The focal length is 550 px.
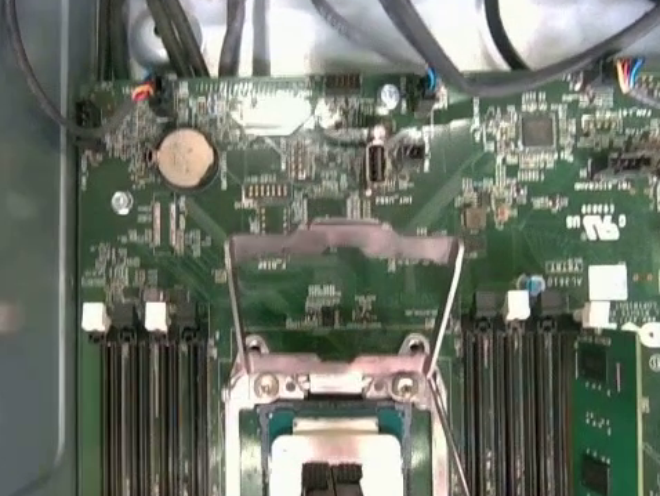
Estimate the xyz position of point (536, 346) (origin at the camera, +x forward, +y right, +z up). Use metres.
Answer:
(0.186, 0.069, -0.033)

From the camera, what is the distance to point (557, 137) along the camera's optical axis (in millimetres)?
196

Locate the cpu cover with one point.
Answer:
(338, 241)

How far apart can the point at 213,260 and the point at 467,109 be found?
0.339 ft

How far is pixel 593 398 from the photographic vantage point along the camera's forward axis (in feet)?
0.561

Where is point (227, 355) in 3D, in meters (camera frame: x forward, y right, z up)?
(0.187, -0.036, -0.037)

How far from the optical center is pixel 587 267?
0.193 metres

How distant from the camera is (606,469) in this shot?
164 mm

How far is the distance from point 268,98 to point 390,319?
88 mm

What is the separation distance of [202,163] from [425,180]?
0.077 meters

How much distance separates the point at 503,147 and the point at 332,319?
8.5 cm

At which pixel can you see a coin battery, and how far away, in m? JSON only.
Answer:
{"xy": [184, 156], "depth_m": 0.187}

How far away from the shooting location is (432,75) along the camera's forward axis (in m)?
0.175

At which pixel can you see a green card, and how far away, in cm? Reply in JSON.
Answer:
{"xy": [609, 449], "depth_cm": 16.4}

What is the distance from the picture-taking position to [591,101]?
197 millimetres

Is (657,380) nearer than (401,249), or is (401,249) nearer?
(401,249)

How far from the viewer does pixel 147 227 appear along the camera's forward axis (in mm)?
190

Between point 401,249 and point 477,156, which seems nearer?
point 401,249

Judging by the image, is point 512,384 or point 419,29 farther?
point 512,384

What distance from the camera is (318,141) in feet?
0.638
